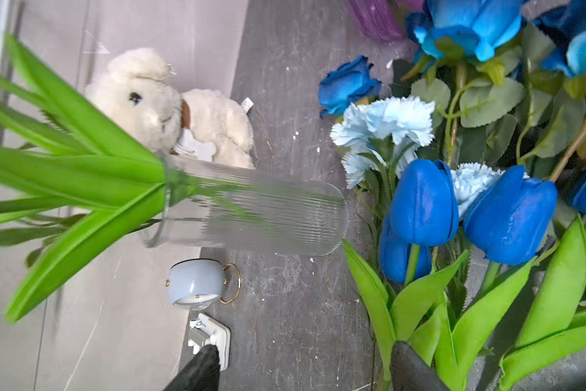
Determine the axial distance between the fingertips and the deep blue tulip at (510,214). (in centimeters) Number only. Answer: 4.7
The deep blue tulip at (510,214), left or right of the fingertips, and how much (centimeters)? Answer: right: 9.9
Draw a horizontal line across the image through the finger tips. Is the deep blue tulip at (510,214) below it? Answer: no
